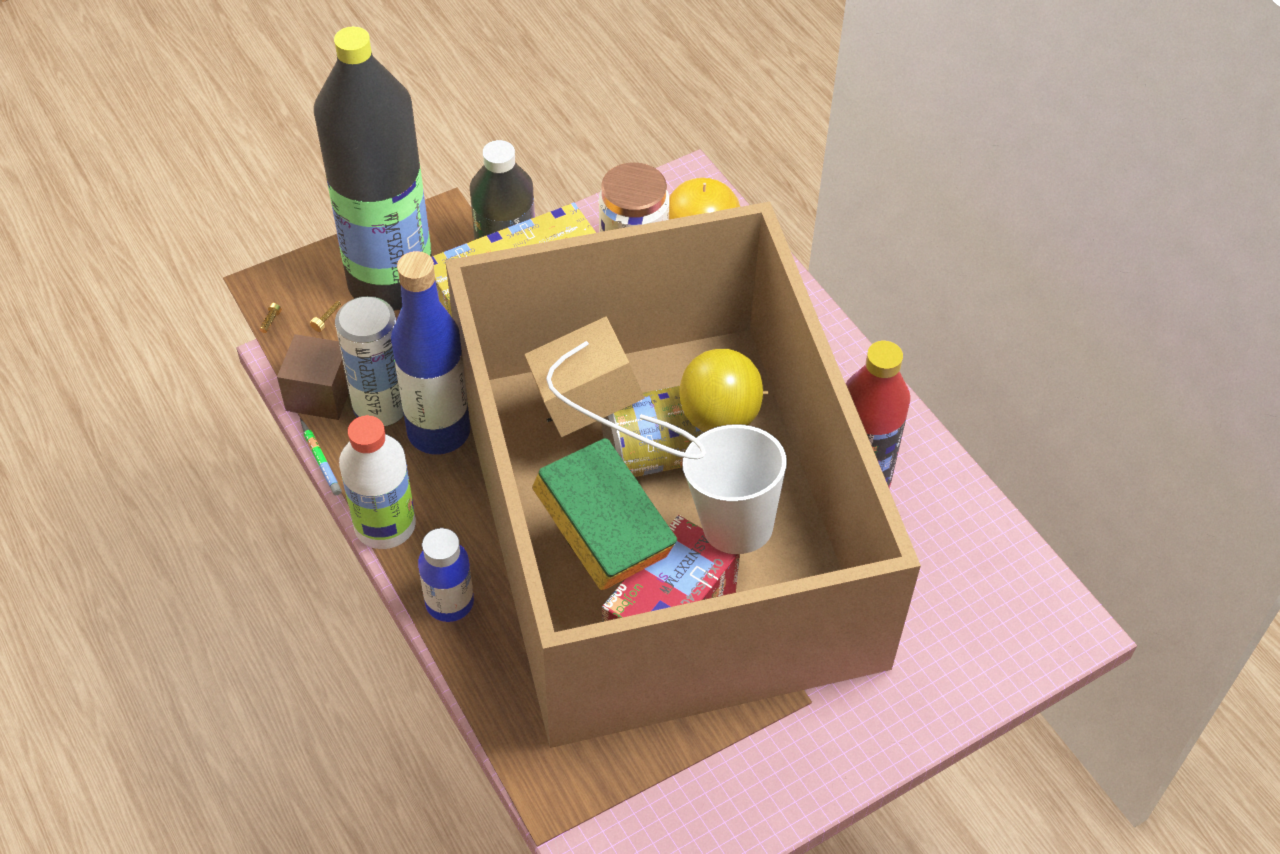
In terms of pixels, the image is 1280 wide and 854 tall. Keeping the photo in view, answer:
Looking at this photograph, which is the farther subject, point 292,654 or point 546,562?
point 292,654

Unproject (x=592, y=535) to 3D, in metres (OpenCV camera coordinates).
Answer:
(-0.039, 0.089, 1.378)

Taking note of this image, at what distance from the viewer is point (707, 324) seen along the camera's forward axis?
5.378 ft

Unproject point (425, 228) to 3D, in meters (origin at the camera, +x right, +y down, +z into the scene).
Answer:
(-0.207, -0.192, 1.631)

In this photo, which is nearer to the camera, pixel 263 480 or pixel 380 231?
pixel 380 231

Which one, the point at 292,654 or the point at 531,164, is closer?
the point at 292,654

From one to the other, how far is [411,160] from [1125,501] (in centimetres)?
79.7

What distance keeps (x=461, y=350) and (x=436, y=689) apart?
298 millimetres

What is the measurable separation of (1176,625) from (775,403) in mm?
499

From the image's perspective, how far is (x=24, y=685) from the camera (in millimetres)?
2098

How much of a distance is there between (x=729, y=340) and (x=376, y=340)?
36.2cm

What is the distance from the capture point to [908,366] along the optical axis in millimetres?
2012

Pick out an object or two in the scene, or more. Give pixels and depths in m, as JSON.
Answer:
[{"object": "sponge", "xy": [604, 513], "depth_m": 1.392}, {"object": "bottle", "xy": [377, 485], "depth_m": 1.432}]

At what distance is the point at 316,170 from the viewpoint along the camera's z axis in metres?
2.631

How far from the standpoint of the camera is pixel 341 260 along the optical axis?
5.625 feet

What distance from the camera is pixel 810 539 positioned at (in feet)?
4.984

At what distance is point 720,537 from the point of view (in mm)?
1403

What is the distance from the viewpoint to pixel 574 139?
267.9 centimetres
